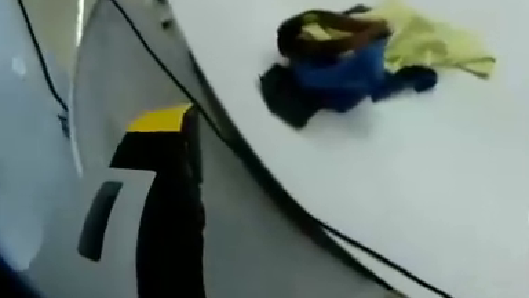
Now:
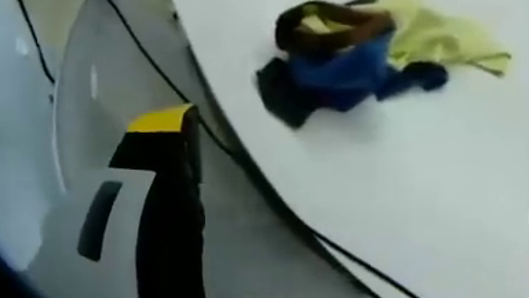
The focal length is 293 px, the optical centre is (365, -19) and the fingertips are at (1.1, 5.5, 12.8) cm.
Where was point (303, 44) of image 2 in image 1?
[306, 50]
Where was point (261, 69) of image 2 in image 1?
[263, 74]
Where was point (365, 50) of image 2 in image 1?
[364, 55]
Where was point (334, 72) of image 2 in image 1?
[336, 74]
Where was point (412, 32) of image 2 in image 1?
[405, 37]
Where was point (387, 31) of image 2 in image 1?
[383, 37]
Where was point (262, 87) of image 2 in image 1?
[265, 91]
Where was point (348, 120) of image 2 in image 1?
[347, 120]
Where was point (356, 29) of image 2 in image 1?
[354, 36]
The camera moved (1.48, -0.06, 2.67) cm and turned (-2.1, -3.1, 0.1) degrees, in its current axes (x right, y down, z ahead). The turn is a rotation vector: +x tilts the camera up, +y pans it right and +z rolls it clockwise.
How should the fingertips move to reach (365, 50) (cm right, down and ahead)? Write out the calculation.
Same point in image 1: (364, 55)
Lens distortion: small
With the camera's turn undone = (364, 55) rotated by (2.1, 3.1, -0.1) degrees = (380, 44)
Disparity in x = 380 − 365 = 15 px
Pixels from centre = 380 − 365 = 15 px
Depth = (focal length × move right − pixels from centre × move ahead) ÷ disparity = (293 × 1.48 − 15 × 2.67) ÷ 15 = (433.64 − 40.05) ÷ 15 = 393.59 ÷ 15 = 26.2 cm
Right of the camera = (x − centre x) × depth ÷ focal length = (365 − 365) × 26.2 ÷ 293 = 0.0 cm
Down from the camera = (y − centre y) × depth ÷ focal length = (50 − (-19)) × 26.2 ÷ 293 = 6.2 cm
From the fingertips = (right, down, depth) − fingertips = (0.0, 6.2, 26.2) − (1.1, 5.5, 12.8) = (-1.1, 0.7, 13.4) cm
Between the fingers? no
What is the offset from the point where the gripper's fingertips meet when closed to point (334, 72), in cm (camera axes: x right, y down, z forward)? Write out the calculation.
Same point in image 1: (336, 74)
Lens distortion: small
With the camera's turn undone = (336, 74) rotated by (2.1, 3.1, -0.1) degrees = (352, 62)
Disparity in x = 352 − 334 = 18 px
Pixels from centre = 352 − 365 = -13 px
Depth = (focal length × move right − pixels from centre × move ahead) ÷ disparity = (293 × 1.48 − (-13) × 2.67) ÷ 18 = (433.64 − (-34.71)) ÷ 18 = 468.35 ÷ 18 = 26.0 cm
Right of the camera ≈ -2.9 cm
Down from the camera ≈ 8.4 cm
From the fingertips = (right, down, depth) − fingertips = (-2.9, 8.4, 26.0) − (1.1, 5.5, 12.8) = (-4.0, 2.9, 13.2) cm
Between the fingers? no
